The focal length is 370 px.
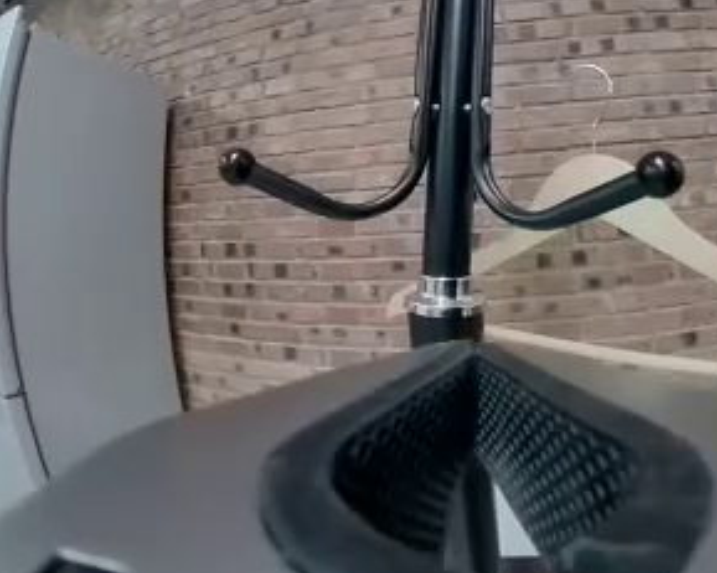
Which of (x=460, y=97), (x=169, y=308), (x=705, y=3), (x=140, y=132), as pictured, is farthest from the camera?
(x=169, y=308)

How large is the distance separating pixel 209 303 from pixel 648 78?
55.53 inches

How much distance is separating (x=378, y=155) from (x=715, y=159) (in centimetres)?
87.3

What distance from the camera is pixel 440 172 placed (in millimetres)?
220

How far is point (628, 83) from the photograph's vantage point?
25.28 inches

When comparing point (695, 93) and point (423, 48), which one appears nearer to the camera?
point (423, 48)

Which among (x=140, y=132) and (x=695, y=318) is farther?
(x=140, y=132)

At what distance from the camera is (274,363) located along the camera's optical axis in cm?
116.7

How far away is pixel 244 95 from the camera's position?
1.07m

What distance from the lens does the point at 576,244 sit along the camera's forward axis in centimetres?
77.7

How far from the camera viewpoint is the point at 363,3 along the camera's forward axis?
87.0 cm

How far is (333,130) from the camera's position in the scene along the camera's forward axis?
0.97 meters

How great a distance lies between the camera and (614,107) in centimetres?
67.2

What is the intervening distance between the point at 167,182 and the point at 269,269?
0.50 metres

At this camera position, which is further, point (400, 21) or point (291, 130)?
point (291, 130)

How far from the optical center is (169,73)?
1.18 m

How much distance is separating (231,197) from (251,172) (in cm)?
98.8

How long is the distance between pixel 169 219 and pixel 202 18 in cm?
69.4

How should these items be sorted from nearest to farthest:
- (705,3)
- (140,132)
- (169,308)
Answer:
(705,3)
(140,132)
(169,308)

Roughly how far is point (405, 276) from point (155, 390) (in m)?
0.85

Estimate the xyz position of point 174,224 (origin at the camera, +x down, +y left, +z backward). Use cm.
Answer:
(-17.5, 60.9, -124.4)

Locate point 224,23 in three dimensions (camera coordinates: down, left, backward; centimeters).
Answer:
(-82.1, 50.2, -106.5)

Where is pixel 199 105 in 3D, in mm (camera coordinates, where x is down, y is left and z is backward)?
(-549, 547, -1142)
